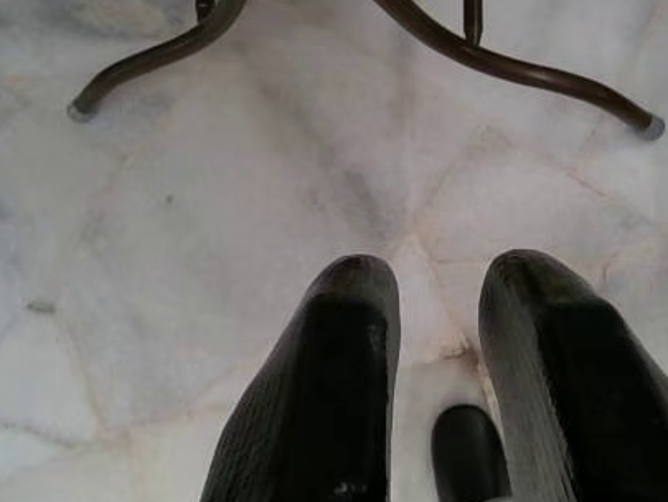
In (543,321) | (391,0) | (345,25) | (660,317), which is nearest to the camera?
(543,321)

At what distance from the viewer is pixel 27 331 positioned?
71.2 cm

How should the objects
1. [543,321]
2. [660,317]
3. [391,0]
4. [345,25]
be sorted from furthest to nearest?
[345,25]
[660,317]
[391,0]
[543,321]

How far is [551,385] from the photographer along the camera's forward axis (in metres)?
0.065

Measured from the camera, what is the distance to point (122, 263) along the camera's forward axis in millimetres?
711

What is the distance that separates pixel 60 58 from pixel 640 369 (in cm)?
81.4

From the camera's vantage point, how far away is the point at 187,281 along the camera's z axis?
0.697m

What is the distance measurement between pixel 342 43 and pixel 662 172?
0.358 meters

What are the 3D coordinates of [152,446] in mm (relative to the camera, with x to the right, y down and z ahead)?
(-173, 188, 671)

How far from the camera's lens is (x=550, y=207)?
659mm

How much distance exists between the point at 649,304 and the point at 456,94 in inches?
11.23

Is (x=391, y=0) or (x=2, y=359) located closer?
(x=391, y=0)

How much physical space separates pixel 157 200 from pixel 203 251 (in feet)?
0.249

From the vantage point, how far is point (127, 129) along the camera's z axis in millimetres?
739

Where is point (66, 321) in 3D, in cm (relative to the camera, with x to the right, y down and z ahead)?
(-26.8, 7.1, 70.8)

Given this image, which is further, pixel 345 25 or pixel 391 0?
pixel 345 25

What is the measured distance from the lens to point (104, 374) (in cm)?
69.2

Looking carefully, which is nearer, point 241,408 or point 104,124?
point 241,408

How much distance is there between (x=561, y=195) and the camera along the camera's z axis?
659 mm

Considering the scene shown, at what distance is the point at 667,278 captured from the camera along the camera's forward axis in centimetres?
63.0

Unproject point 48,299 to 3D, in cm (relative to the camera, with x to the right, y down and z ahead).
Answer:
(-28.9, 4.9, 71.6)

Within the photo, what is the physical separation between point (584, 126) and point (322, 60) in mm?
284

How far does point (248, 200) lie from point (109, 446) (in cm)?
27.4
